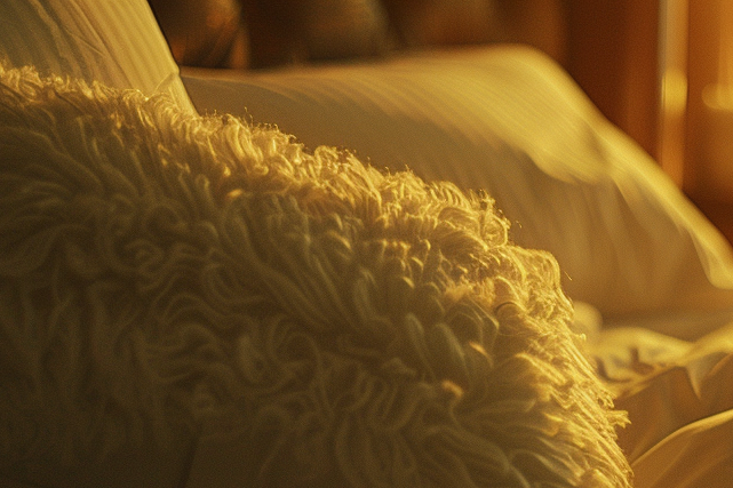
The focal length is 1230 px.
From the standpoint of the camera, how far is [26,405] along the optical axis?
0.62 m

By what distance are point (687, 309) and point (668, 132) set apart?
0.64 m

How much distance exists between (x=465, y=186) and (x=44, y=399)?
671 mm

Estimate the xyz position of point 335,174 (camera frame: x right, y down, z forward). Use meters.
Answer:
(-0.02, -0.04, 0.70)

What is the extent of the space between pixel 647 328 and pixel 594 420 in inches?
26.0

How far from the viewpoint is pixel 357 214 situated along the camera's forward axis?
2.19 ft

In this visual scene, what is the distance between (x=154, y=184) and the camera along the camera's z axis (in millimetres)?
665

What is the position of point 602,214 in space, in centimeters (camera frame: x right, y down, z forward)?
(25, -3, 131)

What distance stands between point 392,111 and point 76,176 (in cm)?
62

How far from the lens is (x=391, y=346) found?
608 mm

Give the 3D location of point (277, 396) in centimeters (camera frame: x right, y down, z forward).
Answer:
(-4, 7, 60)

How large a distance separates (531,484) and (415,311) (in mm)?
103

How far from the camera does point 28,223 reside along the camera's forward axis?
647mm

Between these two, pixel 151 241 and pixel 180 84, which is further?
pixel 180 84

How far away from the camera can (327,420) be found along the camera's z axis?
59cm

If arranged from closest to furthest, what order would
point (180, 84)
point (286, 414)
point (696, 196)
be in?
point (286, 414)
point (180, 84)
point (696, 196)

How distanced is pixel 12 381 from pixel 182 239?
4.2 inches

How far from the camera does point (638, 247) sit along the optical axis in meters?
1.33

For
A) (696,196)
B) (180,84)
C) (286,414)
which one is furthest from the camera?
(696,196)

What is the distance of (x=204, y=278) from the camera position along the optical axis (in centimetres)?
63

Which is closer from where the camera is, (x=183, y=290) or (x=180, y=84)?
(x=183, y=290)

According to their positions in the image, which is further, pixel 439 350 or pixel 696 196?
pixel 696 196

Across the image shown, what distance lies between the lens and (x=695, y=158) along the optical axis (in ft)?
6.36
